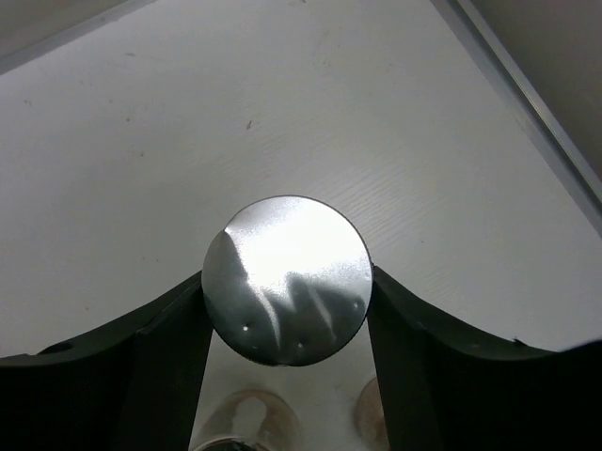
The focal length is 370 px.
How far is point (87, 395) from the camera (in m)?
0.06
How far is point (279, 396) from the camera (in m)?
0.26
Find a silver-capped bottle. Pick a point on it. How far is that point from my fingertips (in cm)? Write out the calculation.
Where the fingertips would meet: pixel (290, 276), depth ≈ 14.9 cm
Silver-capped bottle: pixel (287, 282), depth ≈ 11.6 cm
Forward = object depth − fingertip depth = 11.6 − 14.9 = -3.3 cm
Right of the fingertips ≈ 0.0 cm
Down from the fingertips ≈ -0.2 cm
Total distance = √(forward² + right² + down²) = √((-3.3)² + 0.0² + (-0.2)²) = 3.3 cm
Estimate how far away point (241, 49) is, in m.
0.30
